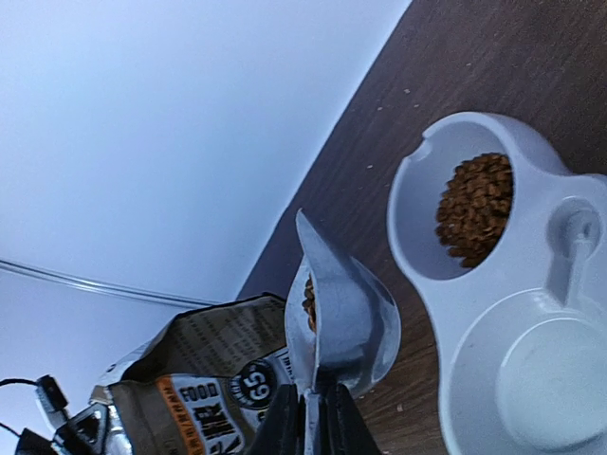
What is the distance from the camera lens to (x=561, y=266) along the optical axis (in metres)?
0.136

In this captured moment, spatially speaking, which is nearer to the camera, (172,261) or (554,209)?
(554,209)

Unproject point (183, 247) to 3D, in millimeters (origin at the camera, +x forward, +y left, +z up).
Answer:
(828, 338, -60)

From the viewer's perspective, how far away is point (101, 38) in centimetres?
39.5

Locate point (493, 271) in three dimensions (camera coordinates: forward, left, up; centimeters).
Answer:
(17.1, -11.2, -2.8)

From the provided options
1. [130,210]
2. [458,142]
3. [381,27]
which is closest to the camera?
[458,142]

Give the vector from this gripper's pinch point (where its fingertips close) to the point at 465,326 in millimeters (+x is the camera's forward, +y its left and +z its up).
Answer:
(89, -98, -9)

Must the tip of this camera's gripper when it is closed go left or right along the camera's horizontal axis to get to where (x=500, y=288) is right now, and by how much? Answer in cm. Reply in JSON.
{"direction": "right", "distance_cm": 11.2}

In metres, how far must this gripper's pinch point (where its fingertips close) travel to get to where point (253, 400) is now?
0.305

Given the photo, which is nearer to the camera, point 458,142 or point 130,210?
point 458,142

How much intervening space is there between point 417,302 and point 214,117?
18.38 inches

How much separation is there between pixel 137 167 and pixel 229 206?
0.229m

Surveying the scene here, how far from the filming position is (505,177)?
0.689 ft

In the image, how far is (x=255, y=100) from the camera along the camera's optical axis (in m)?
0.534

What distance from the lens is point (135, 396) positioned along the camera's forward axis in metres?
0.276

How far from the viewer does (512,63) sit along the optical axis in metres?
0.224

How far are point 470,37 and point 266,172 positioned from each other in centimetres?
47.6

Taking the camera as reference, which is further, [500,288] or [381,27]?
[381,27]

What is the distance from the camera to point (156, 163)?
0.611 meters

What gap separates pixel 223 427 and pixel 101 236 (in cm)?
68.7

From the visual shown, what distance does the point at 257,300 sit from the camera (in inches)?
18.06

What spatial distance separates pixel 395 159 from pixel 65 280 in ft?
3.524

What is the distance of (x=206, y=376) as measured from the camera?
1.126ft

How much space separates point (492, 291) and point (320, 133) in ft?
1.608

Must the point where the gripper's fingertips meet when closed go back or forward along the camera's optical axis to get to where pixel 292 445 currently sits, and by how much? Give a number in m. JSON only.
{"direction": "back", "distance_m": 0.030}

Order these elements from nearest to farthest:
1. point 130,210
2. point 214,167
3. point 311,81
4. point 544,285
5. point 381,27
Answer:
1. point 544,285
2. point 381,27
3. point 311,81
4. point 214,167
5. point 130,210

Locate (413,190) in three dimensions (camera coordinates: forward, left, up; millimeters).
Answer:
(276, -94, 32)
